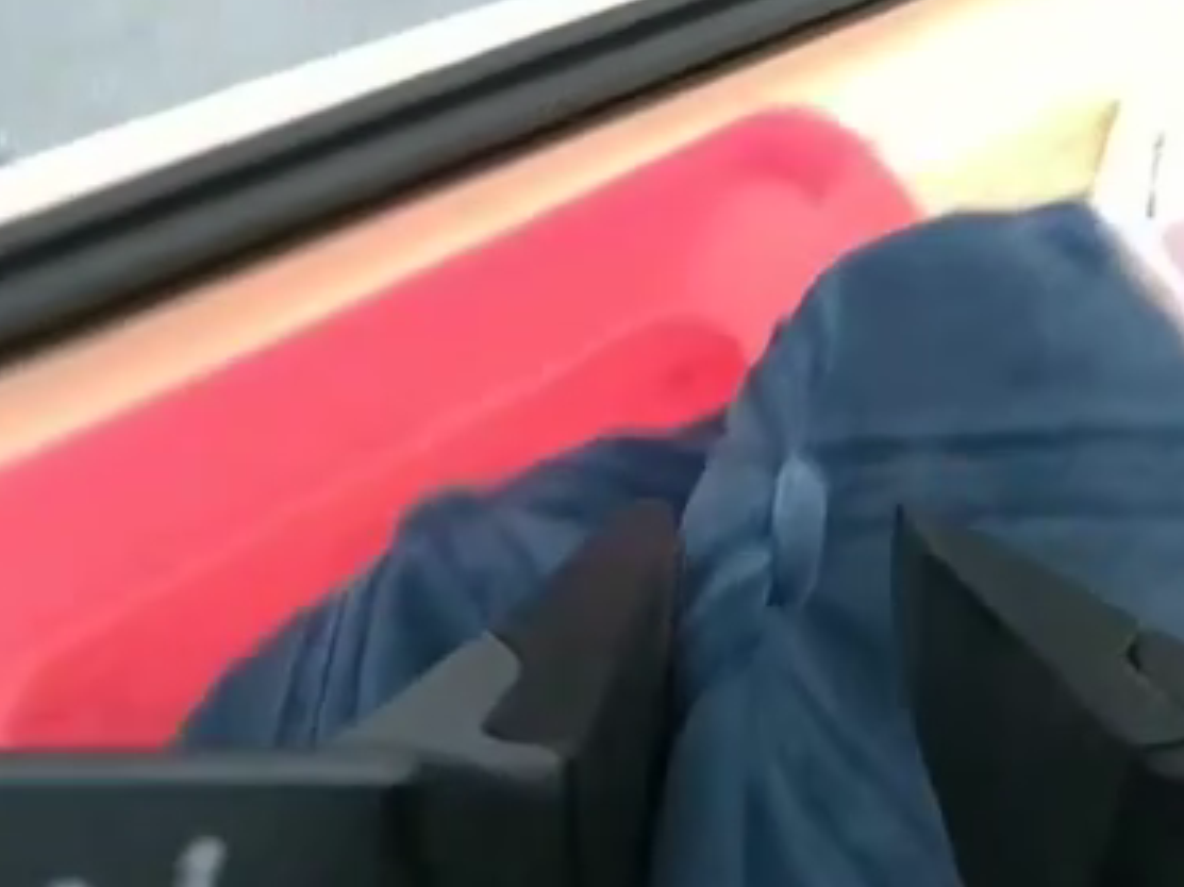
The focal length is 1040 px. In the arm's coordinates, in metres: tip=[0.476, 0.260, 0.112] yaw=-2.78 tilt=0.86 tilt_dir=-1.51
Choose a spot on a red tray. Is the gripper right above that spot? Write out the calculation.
Red tray: at (23, 620)
Spot straight below the gripper: (781, 559)
Error right in the picture ≈ -0.095 m
Error up in the picture ≈ 0.008 m (measured in the arm's xy plane; from this camera angle, the point appears below the landing spot)
Picture right, in the arm's axes = (cos(yaw), sin(yaw)) = (cos(-2.78), sin(-2.78)) = (-0.935, -0.354)
Picture up, in the arm's axes = (-sin(yaw), cos(yaw)) = (0.354, -0.935)
Move = error right · picture right + error up · picture up = -0.095 · (-0.935, -0.354) + 0.008 · (0.354, -0.935) = (0.092, 0.026) m
Goal = tip + move = (0.476, 0.260) + (0.092, 0.026) = (0.568, 0.286) m
Length of the move = √(0.092² + 0.026²) = 0.096 m
Lined up (within 0.02 m)? 0.096 ≥ 0.02, so no
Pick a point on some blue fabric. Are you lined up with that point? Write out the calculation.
Blue fabric: at (974, 390)
Spot straight below the gripper: (781, 559)
Error right in the picture ≈ 0.029 m
Error up in the picture ≈ 0.024 m
Picture right, in the arm's axes = (cos(yaw), sin(yaw)) = (cos(-2.78), sin(-2.78)) = (-0.935, -0.354)
Picture up, in the arm's axes = (-sin(yaw), cos(yaw)) = (0.354, -0.935)
Move = error right · picture right + error up · picture up = 0.029 · (-0.935, -0.354) + 0.024 · (0.354, -0.935) = (-0.019, -0.033) m
Goal = tip + move = (0.476, 0.260) + (-0.019, -0.033) = (0.457, 0.227) m
Length of the move = √((-0.019)² + (-0.033)²) = 0.038 m
Lined up (within 0.02 m)? 0.038 ≥ 0.02, so no
